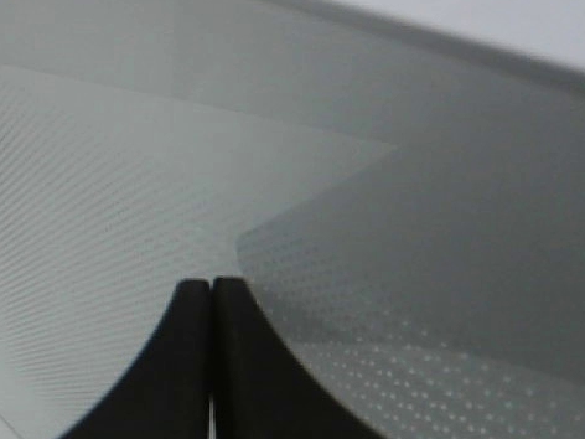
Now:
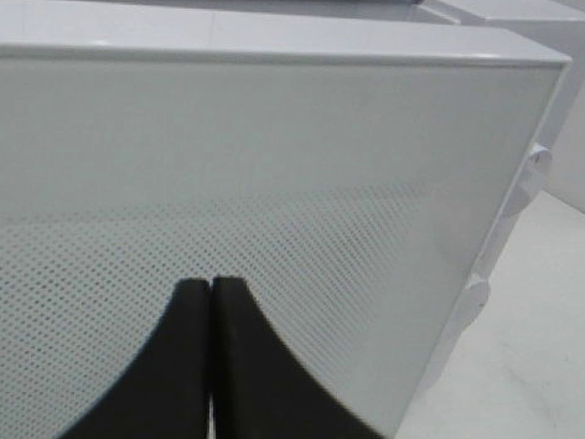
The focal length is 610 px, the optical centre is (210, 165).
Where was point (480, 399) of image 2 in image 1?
out of view
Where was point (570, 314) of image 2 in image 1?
out of view
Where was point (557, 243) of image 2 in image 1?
out of view
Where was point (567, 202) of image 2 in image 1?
out of view
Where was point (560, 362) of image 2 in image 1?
out of view
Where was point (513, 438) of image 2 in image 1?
out of view
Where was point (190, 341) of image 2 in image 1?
on the gripper
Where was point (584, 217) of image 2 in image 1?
out of view
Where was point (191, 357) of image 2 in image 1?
on the gripper
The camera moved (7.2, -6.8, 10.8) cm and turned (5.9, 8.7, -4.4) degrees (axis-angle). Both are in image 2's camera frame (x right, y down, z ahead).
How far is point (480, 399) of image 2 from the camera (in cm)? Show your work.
In image 1: out of view, so can't triangulate
Estimated depth ≈ 38.5 cm
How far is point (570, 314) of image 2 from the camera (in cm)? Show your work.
In image 1: out of view, so can't triangulate
Estimated depth ≈ 47.1 cm
